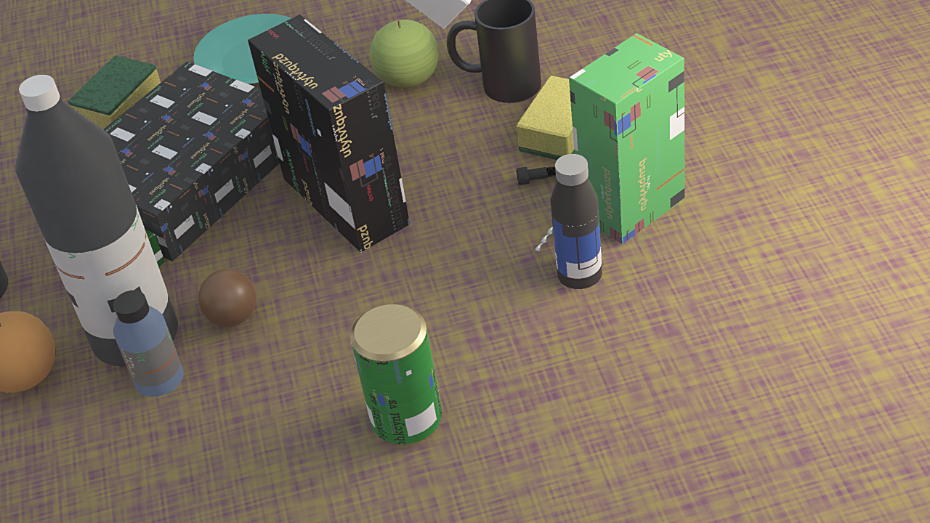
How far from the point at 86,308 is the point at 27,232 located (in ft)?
0.831

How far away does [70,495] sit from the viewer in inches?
51.85

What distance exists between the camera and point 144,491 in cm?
131.1

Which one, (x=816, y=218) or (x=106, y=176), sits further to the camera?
(x=816, y=218)

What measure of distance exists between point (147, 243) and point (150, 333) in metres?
0.089

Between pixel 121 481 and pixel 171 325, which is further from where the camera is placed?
pixel 171 325

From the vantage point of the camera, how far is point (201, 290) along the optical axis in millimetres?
1420

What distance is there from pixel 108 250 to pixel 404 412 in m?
0.307

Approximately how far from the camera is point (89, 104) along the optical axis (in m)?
1.673

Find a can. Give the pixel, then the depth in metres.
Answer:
(397, 373), 1.244 metres

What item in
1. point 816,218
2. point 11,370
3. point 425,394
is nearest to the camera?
point 425,394

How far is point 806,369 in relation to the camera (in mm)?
1328

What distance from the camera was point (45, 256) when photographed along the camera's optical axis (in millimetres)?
1552

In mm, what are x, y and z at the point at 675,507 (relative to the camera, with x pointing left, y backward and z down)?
(-178, -1237, 208)

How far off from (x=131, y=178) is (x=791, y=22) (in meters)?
0.774

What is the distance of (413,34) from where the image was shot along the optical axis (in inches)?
64.78

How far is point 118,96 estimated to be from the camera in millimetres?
1679

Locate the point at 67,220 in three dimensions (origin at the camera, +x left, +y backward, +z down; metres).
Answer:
(0.351, -1.288, -0.036)

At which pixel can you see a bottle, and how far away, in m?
(575, 224), 1.371 m
